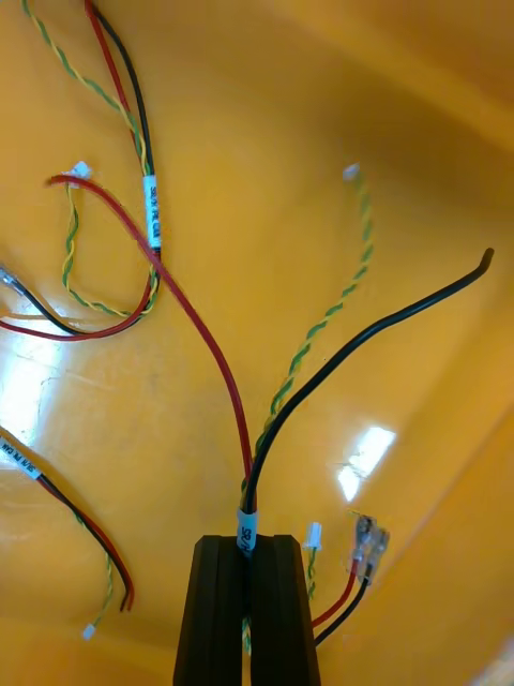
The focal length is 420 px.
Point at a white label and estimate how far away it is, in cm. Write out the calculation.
Pixel: (149, 184)
Endpoints: (149, 175), (155, 249)
Apparent span = sqrt((155 - 149)**2 + (249 - 175)**2) = 74 px
Real span ~ 2.5 cm
Distance from the camera = focal length * real span / apparent span = 420 * 2.5 / 74 = 14.2 cm
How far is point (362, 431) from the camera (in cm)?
19.5
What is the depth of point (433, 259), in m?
0.167
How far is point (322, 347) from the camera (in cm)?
17.8
